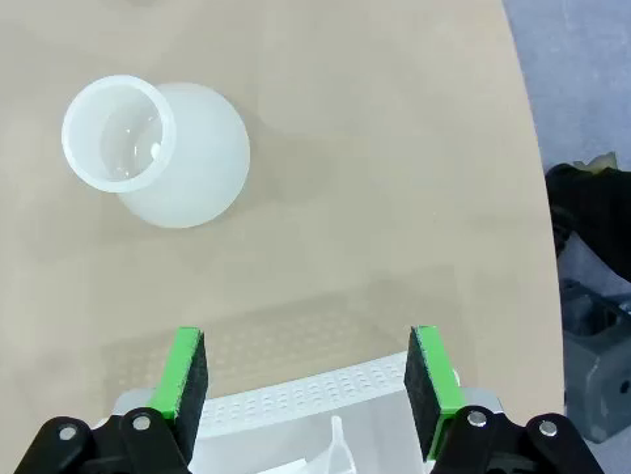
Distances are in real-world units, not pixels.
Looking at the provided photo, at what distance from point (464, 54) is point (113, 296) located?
341mm

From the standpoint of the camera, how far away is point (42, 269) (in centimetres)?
33.3

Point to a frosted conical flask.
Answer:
(159,155)

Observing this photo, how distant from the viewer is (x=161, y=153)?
0.178 meters

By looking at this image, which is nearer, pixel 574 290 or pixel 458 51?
pixel 458 51

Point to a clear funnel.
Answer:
(338, 457)

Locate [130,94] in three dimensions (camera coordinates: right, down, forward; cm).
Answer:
(-7.5, -5.8, 17.6)

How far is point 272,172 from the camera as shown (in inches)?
13.73

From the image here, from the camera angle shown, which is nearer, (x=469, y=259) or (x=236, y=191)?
(x=236, y=191)

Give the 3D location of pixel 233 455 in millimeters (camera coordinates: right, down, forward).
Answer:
(-67, 184, 367)

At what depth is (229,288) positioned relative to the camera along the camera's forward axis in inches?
13.91

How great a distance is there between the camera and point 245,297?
0.356 m

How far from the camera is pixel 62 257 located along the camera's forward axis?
335 millimetres

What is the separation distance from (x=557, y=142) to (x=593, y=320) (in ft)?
1.907

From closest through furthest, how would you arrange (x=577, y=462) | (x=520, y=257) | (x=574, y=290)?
(x=577, y=462)
(x=520, y=257)
(x=574, y=290)

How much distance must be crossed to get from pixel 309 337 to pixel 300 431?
8.4cm

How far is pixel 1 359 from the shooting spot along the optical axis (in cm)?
33.5

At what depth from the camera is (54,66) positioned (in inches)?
12.53

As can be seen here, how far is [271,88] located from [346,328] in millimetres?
193
